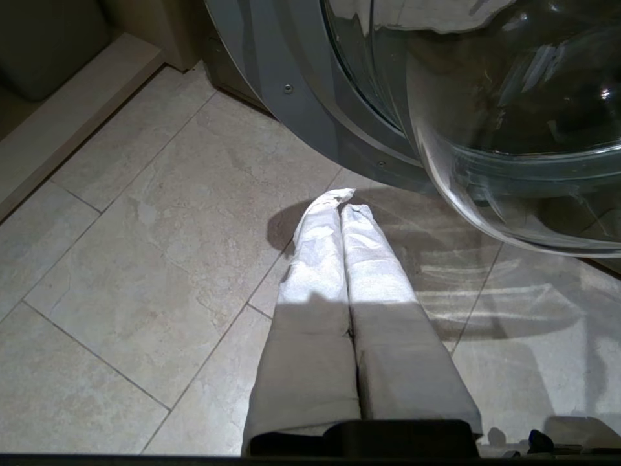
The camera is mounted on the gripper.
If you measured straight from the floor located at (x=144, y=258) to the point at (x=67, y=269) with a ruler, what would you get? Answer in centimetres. That's roughly 14.1 cm.
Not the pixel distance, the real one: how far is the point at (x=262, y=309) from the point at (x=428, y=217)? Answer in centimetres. Around 36.4 cm, point to point.
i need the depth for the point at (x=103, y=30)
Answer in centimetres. About 90.4 cm from the camera.
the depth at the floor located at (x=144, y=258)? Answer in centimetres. It's 77.1 cm away.
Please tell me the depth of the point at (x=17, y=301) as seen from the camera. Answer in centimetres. 72.6 cm.
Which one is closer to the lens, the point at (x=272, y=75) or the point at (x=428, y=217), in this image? Pretty sure it's the point at (x=272, y=75).
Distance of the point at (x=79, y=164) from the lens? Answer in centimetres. Estimated at 85.5 cm.
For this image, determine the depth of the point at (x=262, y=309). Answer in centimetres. I'd say 73.6 cm.
